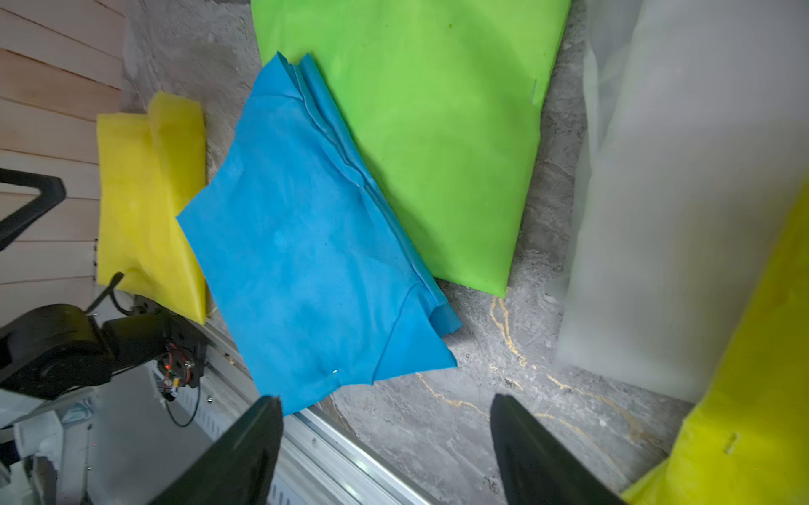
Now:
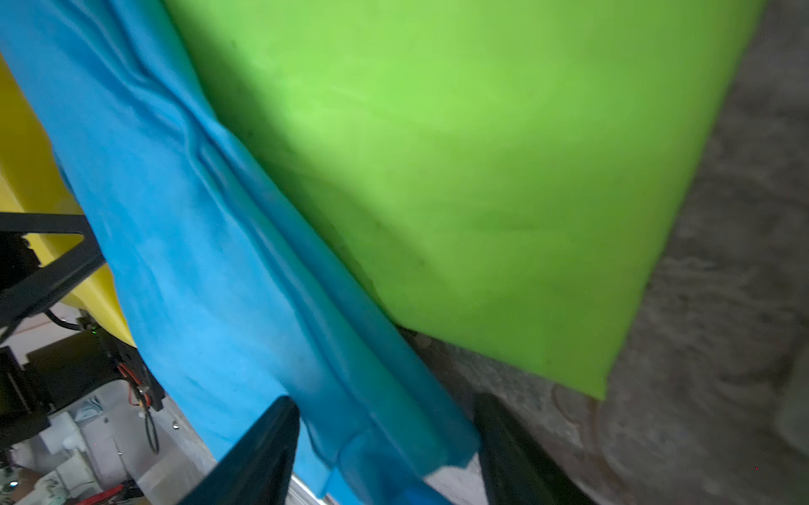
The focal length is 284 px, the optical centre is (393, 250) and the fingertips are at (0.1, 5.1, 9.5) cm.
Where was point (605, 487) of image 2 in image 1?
[513, 357]
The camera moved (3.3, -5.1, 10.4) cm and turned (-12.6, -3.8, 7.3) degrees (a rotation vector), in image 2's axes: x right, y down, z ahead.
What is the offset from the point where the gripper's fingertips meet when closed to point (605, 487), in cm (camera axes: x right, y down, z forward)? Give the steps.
Same point in image 1: (513, 357)
Lens distortion: small
Without the rotation = (513, 357) rotated by (12.6, 3.8, -7.3) degrees = (538, 276)
Disparity in y = 276 - 487 = -211 px
Pixels from centre = 276 - 250 = 26 px
Depth = (focal length × move down - pixels from centre × move ahead) / disparity = (284 × (-5.1) - 26 × 10.4) / (-211) = (-1448.4 - 270.4) / (-211) = -1718.8 / (-211) = 8.1 cm
Right of the camera ≈ 6.2 cm
Down from the camera ≈ 6.4 cm
From the fingertips = (right, down, depth) - fingertips = (6.2, 6.4, 8.1) - (0.1, 5.1, 9.5) = (6.1, 1.3, -1.4) cm
Between the fingers? no
